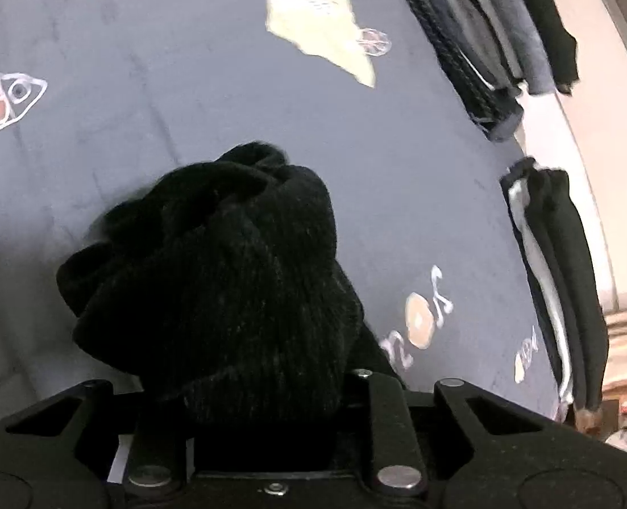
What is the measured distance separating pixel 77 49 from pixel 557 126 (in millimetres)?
1801

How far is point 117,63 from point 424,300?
37.2cm

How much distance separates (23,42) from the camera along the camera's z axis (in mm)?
199

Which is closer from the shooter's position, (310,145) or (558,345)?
(310,145)

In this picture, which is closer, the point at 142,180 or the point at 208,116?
the point at 142,180

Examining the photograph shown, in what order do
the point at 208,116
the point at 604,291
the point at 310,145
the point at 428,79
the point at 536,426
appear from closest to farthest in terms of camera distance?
1. the point at 536,426
2. the point at 208,116
3. the point at 310,145
4. the point at 428,79
5. the point at 604,291

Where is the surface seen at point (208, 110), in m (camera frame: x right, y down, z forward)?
(-0.078, -0.109, 0.302)

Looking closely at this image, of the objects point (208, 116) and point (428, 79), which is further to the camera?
point (428, 79)

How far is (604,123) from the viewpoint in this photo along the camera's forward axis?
1396mm

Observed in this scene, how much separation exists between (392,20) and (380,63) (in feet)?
0.466

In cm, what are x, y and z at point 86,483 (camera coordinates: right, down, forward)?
(-3.5, 3.6, 5.2)

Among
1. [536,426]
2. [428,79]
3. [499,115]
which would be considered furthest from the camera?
[499,115]

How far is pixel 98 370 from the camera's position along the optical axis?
0.653 ft

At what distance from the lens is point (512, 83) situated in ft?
2.412

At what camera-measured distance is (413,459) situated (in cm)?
6.6

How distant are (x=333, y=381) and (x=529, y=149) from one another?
6.135ft

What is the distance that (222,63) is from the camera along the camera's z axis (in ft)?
1.062

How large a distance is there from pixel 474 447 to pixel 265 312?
0.047m

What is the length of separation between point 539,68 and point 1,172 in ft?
2.654

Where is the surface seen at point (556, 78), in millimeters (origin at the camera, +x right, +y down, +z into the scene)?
(458, -318, 643)

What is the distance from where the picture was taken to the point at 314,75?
411 millimetres

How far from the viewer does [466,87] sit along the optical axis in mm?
693

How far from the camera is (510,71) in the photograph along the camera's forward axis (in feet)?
2.357
